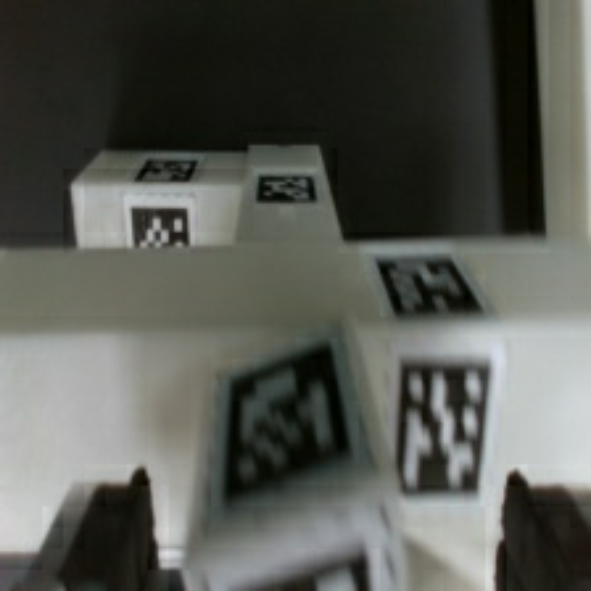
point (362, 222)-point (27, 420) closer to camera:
point (27, 420)
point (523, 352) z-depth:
10 cm
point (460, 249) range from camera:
12 cm
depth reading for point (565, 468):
10 cm
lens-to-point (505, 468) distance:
10 cm
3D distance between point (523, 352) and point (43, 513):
11 cm
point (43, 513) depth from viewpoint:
9 cm
